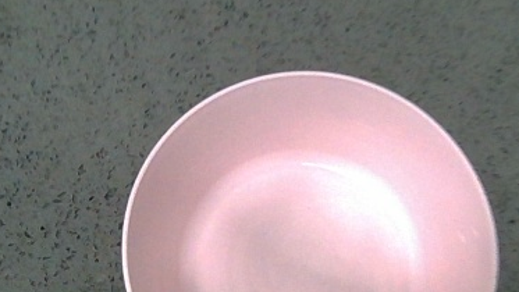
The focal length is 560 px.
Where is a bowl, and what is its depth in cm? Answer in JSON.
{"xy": [312, 252], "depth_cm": 22.0}
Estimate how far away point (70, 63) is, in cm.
23.5
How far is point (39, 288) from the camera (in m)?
0.207
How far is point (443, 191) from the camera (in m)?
0.199
